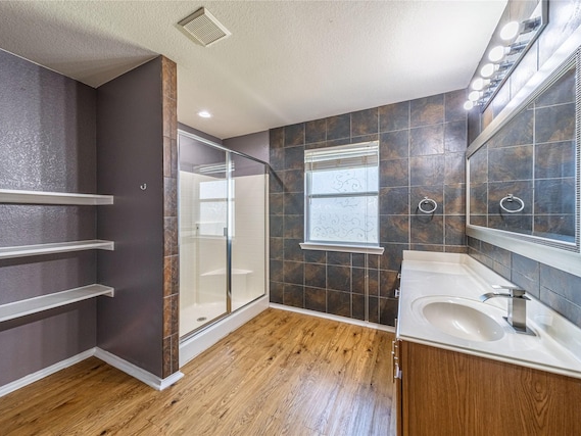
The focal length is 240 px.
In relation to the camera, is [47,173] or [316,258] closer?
[47,173]

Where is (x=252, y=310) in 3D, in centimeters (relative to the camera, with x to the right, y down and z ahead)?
(-47, 113, 292)

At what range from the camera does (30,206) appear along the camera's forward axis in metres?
1.70

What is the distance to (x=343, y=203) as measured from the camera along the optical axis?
2.88 m

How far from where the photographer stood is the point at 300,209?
307 centimetres

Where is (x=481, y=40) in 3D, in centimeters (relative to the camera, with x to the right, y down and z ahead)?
(125, -117, 165)

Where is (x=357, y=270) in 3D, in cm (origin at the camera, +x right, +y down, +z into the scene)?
(75, 59, 275)

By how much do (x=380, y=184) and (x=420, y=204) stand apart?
17.2 inches

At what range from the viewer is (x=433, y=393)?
3.04 ft

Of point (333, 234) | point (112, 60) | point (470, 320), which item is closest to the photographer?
point (470, 320)

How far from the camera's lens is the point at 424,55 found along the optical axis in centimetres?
180

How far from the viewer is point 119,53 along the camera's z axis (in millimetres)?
1661

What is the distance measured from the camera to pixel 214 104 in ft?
8.13

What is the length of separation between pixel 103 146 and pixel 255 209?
1766mm

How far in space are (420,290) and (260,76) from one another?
2.01 m

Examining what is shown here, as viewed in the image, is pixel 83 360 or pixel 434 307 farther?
pixel 83 360

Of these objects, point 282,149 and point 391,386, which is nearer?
point 391,386

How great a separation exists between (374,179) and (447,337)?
77.7 inches

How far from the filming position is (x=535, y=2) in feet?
3.83

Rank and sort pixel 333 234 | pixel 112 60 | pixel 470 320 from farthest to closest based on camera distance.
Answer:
pixel 333 234, pixel 112 60, pixel 470 320

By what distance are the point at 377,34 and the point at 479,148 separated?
116 centimetres

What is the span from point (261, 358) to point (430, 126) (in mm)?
2695

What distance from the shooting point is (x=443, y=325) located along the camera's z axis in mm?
1366
